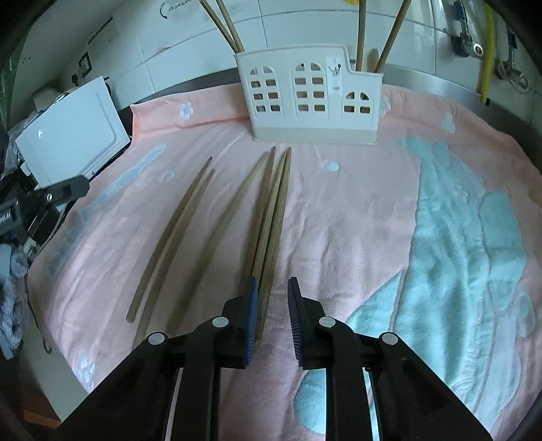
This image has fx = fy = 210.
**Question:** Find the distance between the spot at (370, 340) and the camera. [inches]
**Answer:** 2.7 in

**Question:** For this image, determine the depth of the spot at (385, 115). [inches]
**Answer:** 11.7 in

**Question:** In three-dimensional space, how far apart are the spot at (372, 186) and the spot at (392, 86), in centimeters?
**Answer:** 23.7 cm

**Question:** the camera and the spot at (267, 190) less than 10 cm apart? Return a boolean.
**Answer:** false

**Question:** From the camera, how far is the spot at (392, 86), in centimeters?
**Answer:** 25.1 cm

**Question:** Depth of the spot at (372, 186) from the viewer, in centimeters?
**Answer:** 19.7 cm

